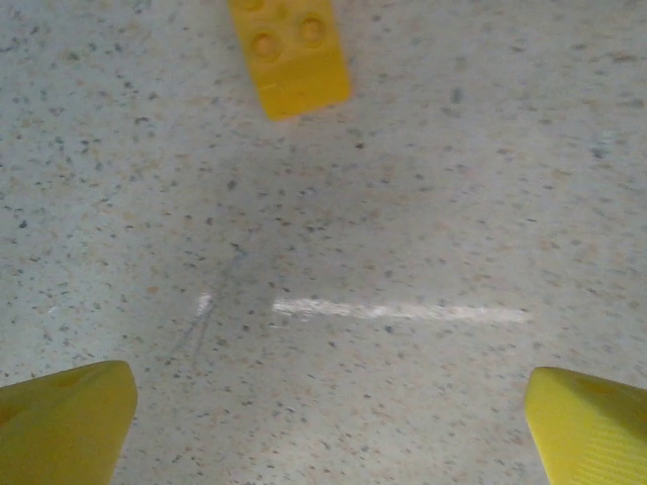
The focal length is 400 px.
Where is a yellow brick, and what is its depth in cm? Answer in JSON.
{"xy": [293, 56], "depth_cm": 12.9}
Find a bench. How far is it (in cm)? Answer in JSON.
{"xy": [455, 202], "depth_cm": 16.5}
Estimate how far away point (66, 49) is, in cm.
14.4
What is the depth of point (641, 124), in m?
0.15
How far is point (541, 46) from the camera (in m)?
0.14
